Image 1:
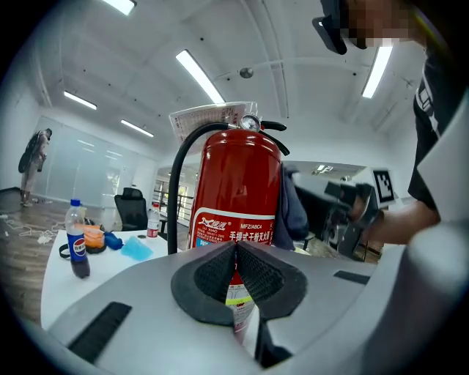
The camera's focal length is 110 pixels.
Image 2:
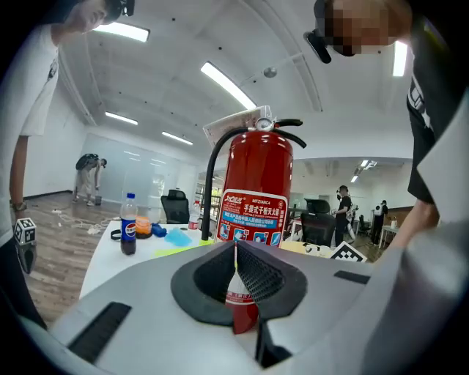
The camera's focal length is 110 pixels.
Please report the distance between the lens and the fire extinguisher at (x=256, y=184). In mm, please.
approximately 158mm
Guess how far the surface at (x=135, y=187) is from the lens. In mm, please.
approximately 3610mm
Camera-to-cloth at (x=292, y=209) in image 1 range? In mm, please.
approximately 134mm
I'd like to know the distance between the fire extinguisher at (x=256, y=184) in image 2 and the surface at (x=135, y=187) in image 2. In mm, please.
approximately 5371mm
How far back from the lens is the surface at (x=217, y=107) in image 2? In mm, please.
approximately 3180mm
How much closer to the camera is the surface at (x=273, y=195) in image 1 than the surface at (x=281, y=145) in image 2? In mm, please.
32mm
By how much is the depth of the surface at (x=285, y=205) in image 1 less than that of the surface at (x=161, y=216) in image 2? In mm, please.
3918mm
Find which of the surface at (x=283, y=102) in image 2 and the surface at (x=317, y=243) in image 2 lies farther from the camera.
the surface at (x=283, y=102) in image 2
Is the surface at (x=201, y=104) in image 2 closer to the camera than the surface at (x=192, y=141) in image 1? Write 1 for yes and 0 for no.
0
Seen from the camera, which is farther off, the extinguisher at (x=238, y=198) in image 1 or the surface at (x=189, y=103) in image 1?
the surface at (x=189, y=103) in image 1
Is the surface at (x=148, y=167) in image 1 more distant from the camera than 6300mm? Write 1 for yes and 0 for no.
0
